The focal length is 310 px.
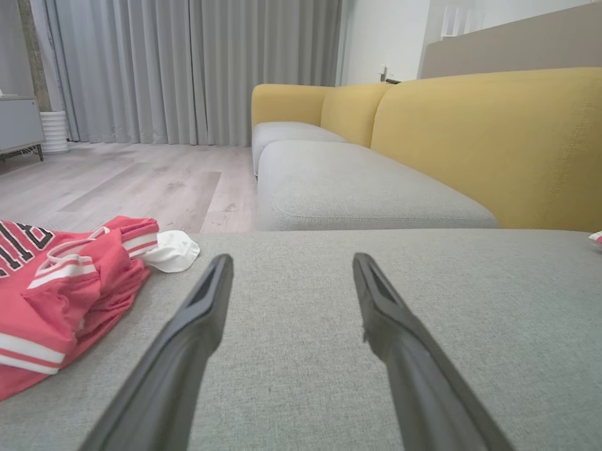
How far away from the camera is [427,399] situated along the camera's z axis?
2.34 inches

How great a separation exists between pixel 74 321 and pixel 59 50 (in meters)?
4.06

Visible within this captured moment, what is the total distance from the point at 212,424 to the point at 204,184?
1960 millimetres

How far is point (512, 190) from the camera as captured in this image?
779 millimetres

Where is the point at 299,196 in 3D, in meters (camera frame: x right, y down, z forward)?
(-0.004, -0.066, 0.718)

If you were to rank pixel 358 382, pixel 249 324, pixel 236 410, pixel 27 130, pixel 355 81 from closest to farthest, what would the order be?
pixel 236 410 → pixel 358 382 → pixel 249 324 → pixel 27 130 → pixel 355 81

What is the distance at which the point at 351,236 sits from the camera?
0.45m

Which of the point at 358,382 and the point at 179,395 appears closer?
the point at 179,395

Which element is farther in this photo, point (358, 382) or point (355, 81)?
point (355, 81)

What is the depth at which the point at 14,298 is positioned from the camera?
0.668 feet

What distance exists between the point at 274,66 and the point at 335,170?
2.99m

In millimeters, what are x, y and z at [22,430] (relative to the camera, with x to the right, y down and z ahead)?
(-167, 123, 164)

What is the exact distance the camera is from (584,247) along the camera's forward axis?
1.564 feet

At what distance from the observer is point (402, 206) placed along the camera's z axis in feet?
2.31

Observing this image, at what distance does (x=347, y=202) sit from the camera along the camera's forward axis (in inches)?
27.31

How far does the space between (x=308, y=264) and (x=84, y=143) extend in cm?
380.7

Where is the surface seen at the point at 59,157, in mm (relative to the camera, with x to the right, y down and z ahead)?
(-2061, -585, 2527)

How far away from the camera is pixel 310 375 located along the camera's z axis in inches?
8.39

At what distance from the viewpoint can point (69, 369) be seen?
20.3 centimetres

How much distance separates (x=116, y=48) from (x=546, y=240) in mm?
3917

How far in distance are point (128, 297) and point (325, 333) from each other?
176 mm

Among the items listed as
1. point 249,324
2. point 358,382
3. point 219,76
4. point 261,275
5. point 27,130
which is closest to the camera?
point 358,382

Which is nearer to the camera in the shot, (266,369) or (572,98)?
(266,369)
